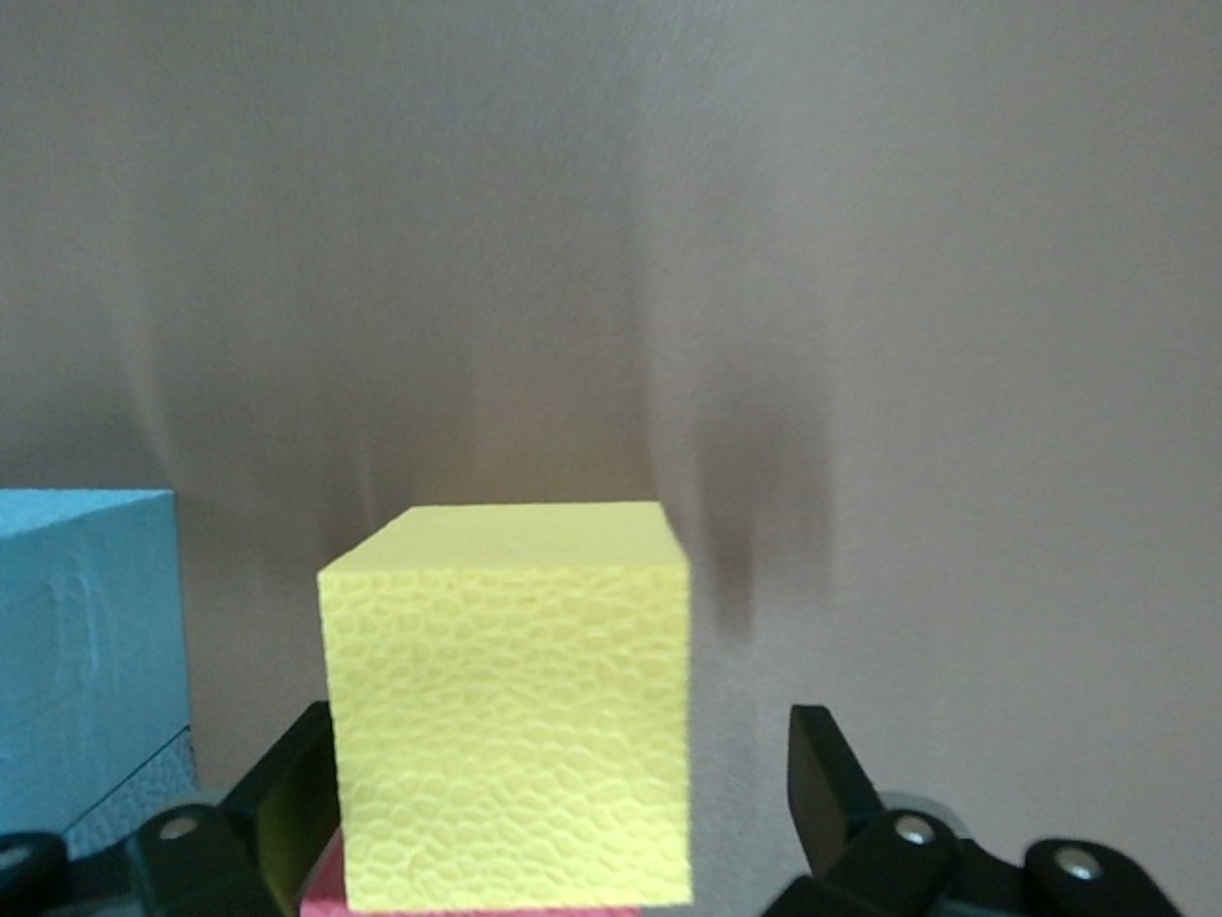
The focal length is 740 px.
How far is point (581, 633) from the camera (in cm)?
11.6
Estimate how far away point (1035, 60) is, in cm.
16.9
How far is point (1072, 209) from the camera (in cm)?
17.3
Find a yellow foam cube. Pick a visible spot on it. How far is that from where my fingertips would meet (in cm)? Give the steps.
Where the fingertips would meet: at (570, 746), depth ≈ 16.4 cm
Yellow foam cube: at (508, 698), depth ≈ 11.7 cm
Ahead = object depth - fingertip depth = 11.7 - 16.4 = -4.7 cm
Right of the fingertips ≈ -0.7 cm
Down from the fingertips ≈ -2.6 cm
Total distance = √(ahead² + right² + down²) = √((-4.7)² + (-0.7)² + (-2.6)²) = 5.4 cm
